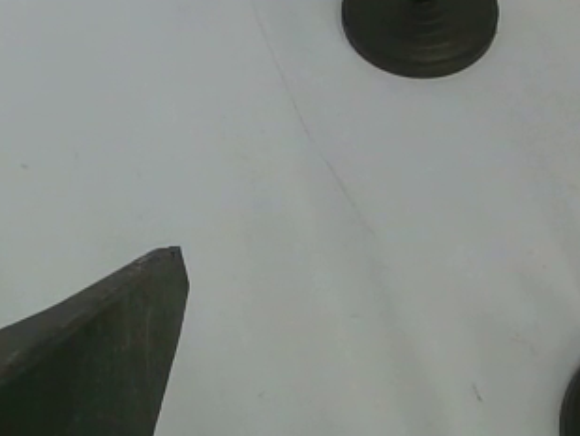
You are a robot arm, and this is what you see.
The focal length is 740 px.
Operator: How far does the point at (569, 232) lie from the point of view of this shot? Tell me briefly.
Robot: 43.3 cm or so.
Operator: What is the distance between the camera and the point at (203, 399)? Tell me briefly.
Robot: I'd estimate 41.3 cm.
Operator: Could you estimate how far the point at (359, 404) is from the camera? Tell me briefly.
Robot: 40.2 cm or so.
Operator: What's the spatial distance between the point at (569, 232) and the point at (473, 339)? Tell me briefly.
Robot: 9.2 cm
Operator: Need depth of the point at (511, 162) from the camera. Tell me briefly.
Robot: 45.7 cm, roughly.
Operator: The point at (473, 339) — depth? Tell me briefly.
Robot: Around 41.1 cm.
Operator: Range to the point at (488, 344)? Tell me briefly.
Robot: The depth is 40.9 cm.
